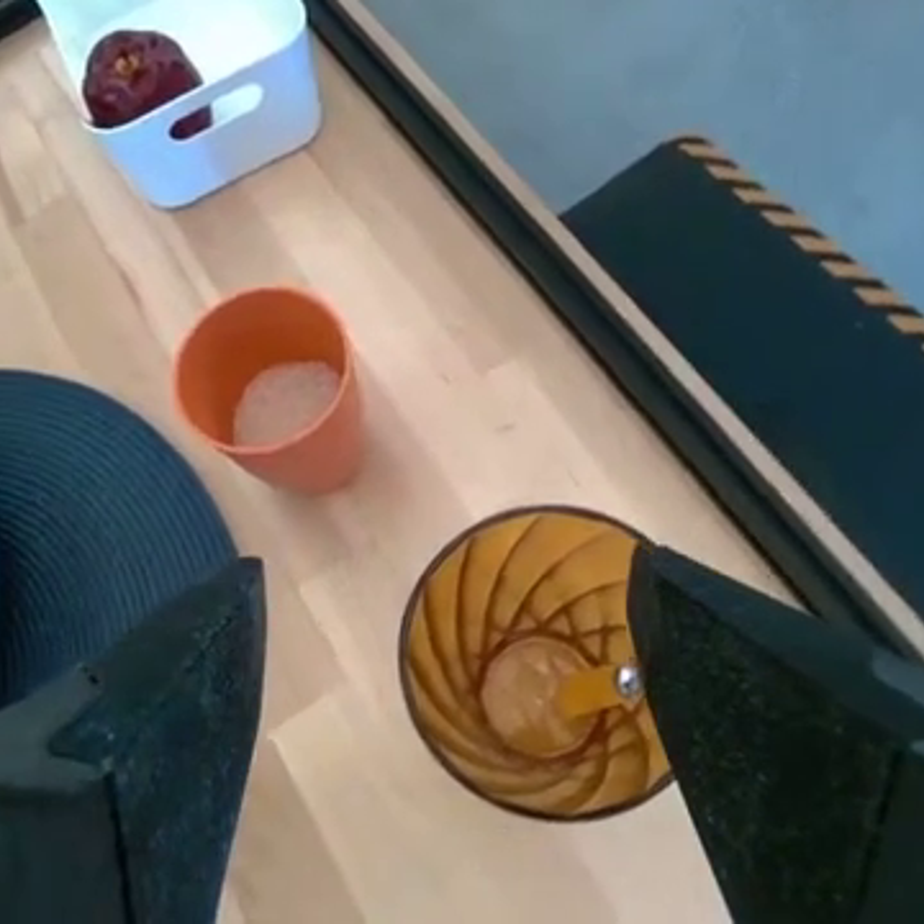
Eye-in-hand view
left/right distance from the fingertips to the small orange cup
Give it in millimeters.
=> I'd say 54 mm left.
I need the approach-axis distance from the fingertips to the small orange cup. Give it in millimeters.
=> About 302 mm, forward only.
